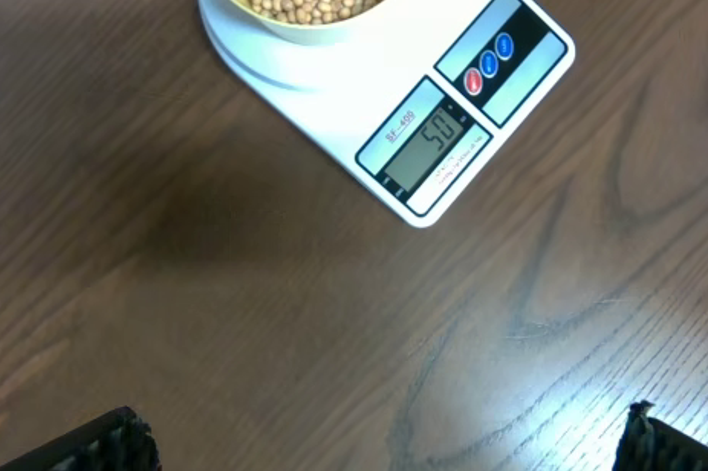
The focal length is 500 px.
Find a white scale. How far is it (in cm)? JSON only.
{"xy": [412, 95], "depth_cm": 29.6}
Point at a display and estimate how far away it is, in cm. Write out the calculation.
Pixel: (439, 132)
Endpoints: (396, 183), (452, 118)
Apparent size = sqrt((452 - 396)**2 + (183 - 118)**2) = 86 px
Physical size ~ 5.2 cm
Depth = focal length * physical size / apparent size = 500 * 5.2 / 86 = 30.2 cm
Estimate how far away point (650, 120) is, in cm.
31.6
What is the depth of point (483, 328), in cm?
31.1
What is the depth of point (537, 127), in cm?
31.6
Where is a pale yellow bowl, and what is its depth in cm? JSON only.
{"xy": [311, 34], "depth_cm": 24.9}
